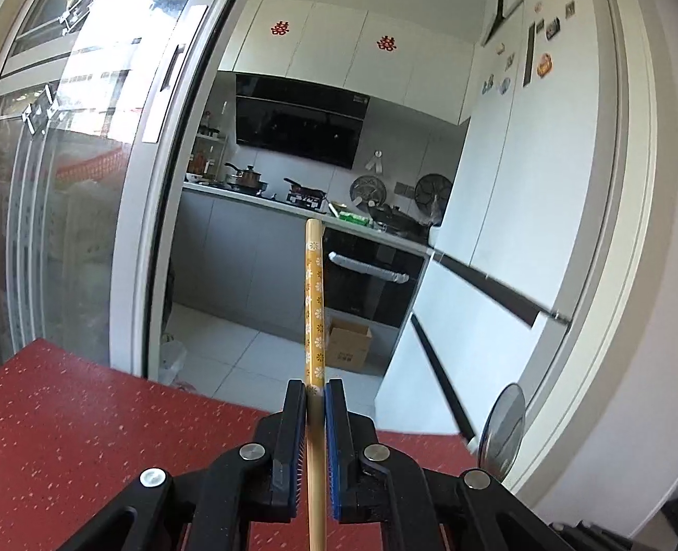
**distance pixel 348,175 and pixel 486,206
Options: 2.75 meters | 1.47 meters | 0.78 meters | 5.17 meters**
1.47 meters

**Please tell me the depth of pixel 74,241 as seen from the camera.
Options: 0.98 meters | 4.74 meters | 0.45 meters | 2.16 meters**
0.45 meters

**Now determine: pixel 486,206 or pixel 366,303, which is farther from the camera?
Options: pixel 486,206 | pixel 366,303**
pixel 366,303

